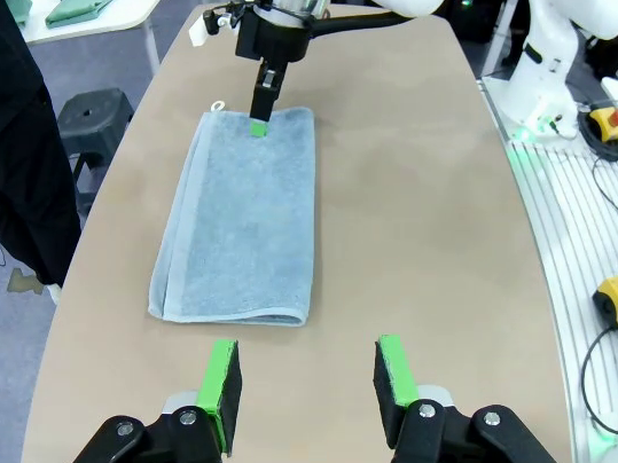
Q1. Which one is more distant from the lens: the spot at 385,110 or the towel at 242,218? Answer in a sentence.
A1. Checking the spot at 385,110 against the towel at 242,218, the farther from the camera turns out to be the spot at 385,110.

Q2. which is nearer, the spot at 485,172 or the spot at 525,172
Answer in a sentence.
A2. When the spot at 485,172 and the spot at 525,172 are compared by distance to the camera, the closer is the spot at 485,172.

Q3. Not the pixel distance, the real one: how far is the spot at 385,110 from the spot at 529,52? Answer in a sentence.
A3. A straight line from the spot at 385,110 to the spot at 529,52 would be 0.404m long.

